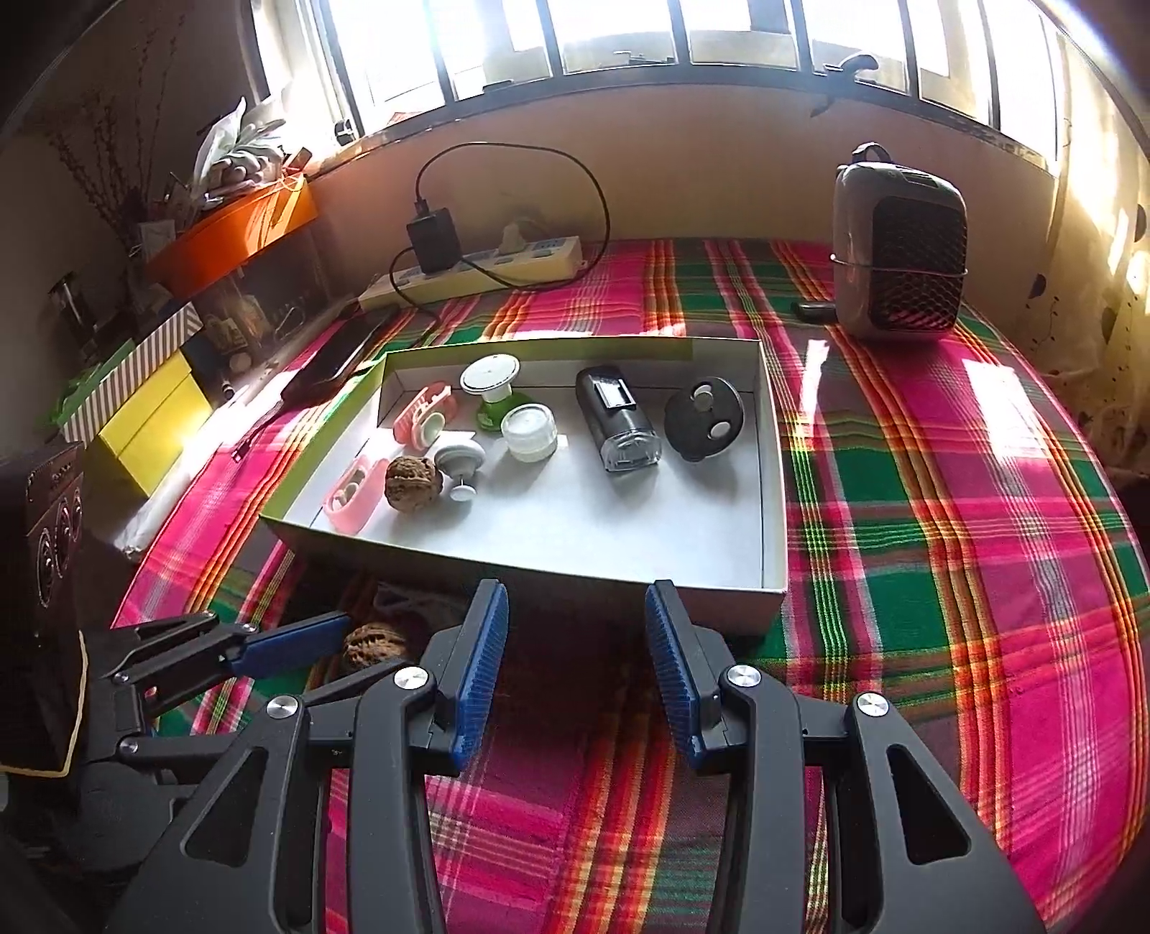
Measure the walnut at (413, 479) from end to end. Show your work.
Physical size ≈ 2.6 cm
Edge pixels: (413, 457), (413, 511)
Apparent size = 511 - 457 = 54 px
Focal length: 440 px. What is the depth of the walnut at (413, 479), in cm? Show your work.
Depth = focal length × physical size / apparent size = 440 × 2.6 / 54 = 21.2 cm
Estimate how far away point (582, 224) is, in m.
0.466
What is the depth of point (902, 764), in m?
0.048
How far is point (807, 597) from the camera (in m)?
0.152
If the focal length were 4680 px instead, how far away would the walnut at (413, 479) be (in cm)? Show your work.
Depth = focal length × physical size / apparent size = 4680 × 2.6 / 54 = 225.3 cm
